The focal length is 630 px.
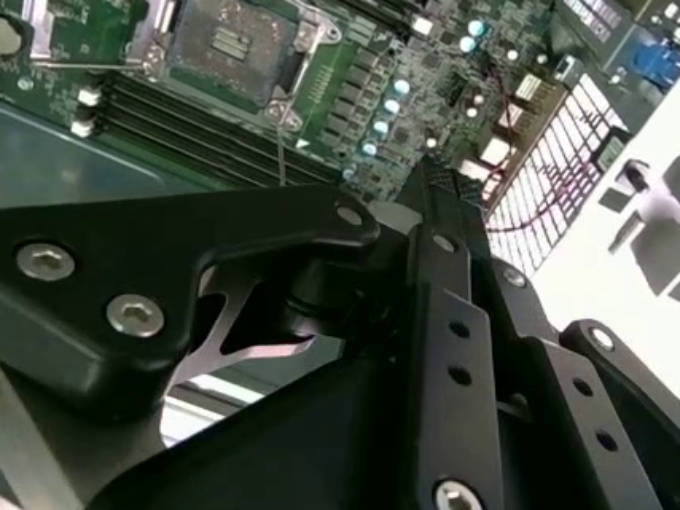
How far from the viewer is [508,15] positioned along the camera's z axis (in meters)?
0.317

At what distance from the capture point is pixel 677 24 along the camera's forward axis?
20.8cm

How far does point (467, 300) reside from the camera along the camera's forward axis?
0.340 ft

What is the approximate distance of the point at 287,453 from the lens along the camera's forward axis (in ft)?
0.229

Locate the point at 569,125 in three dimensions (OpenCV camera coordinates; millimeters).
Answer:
(107, -60, 285)

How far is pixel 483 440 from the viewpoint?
0.073 meters

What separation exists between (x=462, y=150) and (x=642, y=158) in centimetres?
16.5

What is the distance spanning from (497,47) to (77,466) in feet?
1.015

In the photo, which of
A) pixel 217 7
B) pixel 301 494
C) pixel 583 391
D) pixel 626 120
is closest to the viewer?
pixel 301 494

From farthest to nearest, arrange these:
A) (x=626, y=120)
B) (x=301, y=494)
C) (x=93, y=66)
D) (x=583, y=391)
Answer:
(x=93, y=66)
(x=626, y=120)
(x=583, y=391)
(x=301, y=494)

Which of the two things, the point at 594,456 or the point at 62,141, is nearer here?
the point at 594,456

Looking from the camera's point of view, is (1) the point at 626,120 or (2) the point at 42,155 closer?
(1) the point at 626,120

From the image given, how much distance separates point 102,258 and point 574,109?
0.845 feet

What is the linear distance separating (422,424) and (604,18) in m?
0.223

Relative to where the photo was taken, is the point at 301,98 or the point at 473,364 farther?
the point at 301,98

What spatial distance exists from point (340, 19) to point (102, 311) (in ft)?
0.939

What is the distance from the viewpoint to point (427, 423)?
7.1cm

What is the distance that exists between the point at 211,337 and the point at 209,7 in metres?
0.277

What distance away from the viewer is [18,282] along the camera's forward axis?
73mm

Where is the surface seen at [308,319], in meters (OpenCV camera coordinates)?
(-0.005, 0.011, 0.109)

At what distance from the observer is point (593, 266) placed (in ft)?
0.720

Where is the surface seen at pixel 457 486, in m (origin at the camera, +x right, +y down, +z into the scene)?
(0.012, 0.024, 0.065)

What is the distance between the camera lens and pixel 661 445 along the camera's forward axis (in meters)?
0.096
